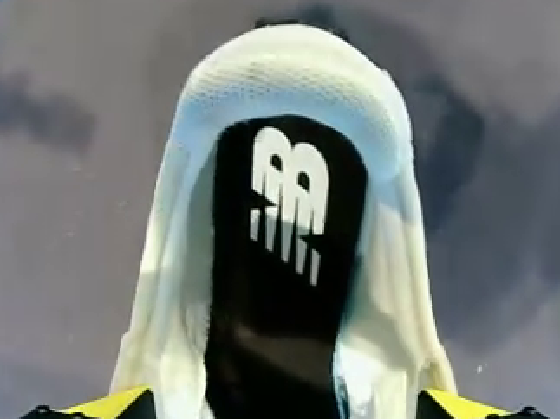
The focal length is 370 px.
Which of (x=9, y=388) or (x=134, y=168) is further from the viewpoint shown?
(x=9, y=388)

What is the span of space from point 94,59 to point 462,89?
0.628 feet

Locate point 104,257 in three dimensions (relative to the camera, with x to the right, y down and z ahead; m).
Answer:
(-0.095, 0.023, 0.181)

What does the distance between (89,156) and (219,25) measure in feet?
0.307

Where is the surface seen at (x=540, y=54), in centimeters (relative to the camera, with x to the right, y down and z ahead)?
(15.2, -10.0, 16.4)

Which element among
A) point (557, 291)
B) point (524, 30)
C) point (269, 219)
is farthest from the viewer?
point (557, 291)

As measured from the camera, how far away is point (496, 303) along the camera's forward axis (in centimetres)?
18.9

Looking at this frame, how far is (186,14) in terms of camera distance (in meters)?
0.161

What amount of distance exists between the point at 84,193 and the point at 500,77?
234 millimetres

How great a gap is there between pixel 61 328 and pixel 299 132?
182mm

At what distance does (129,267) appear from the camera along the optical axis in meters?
0.182

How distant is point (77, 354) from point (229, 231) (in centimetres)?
14.3

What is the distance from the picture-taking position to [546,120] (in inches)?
6.71

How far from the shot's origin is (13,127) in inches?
6.60

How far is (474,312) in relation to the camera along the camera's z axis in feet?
0.623

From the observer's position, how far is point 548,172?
17.6 cm

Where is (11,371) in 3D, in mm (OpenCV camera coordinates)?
(-199, 109, 194)

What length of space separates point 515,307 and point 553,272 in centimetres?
3.7

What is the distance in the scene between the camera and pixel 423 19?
16.2 cm

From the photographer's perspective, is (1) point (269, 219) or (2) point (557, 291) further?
(2) point (557, 291)

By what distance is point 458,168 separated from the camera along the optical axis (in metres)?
0.176

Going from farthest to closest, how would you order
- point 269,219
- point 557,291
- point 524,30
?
point 557,291
point 524,30
point 269,219

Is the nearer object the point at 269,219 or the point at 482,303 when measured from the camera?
the point at 269,219
